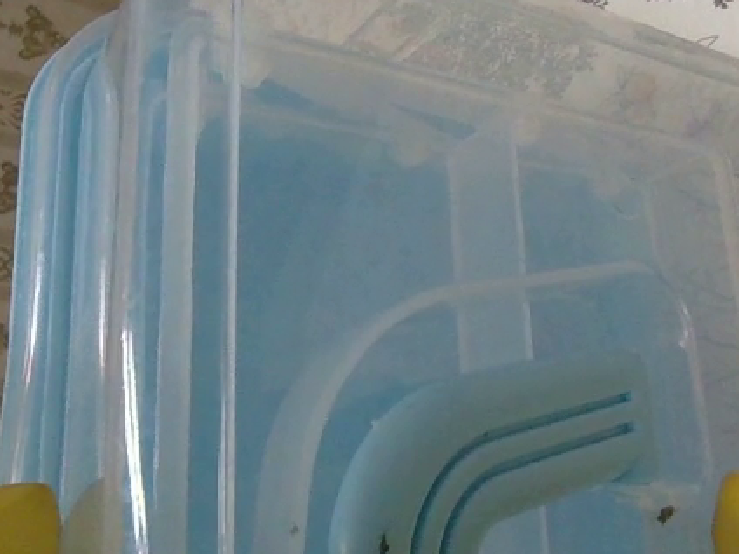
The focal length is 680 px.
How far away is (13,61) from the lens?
1.975 feet

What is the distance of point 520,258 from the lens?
0.105m

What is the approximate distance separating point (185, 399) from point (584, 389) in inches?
2.10

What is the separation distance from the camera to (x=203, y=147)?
85 millimetres

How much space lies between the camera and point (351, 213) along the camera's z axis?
92 mm

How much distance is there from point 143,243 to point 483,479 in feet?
0.166

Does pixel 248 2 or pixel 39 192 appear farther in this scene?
pixel 39 192

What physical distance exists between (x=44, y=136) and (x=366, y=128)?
6.2cm

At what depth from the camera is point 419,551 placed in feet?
0.259

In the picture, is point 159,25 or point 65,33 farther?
point 65,33

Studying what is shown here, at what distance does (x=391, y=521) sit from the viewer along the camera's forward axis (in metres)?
0.078

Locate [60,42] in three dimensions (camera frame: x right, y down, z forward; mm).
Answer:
(-286, -217, 622)

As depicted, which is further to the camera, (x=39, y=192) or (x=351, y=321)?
(x=39, y=192)

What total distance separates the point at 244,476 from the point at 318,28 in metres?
0.059

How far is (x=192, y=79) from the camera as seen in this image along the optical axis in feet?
0.280

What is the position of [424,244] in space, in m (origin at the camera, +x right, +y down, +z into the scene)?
(0.008, -0.005, 0.097)

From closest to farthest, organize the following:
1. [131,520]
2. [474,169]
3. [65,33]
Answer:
[131,520], [474,169], [65,33]

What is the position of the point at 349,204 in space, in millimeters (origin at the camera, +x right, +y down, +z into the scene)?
(-3, -10, 92)

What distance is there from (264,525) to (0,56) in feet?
2.111

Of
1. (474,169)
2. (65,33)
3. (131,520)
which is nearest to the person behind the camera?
(131,520)

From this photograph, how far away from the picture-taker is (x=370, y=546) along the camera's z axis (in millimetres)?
78

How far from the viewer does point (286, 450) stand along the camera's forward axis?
0.271 ft

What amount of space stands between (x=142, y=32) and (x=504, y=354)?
6.7 cm
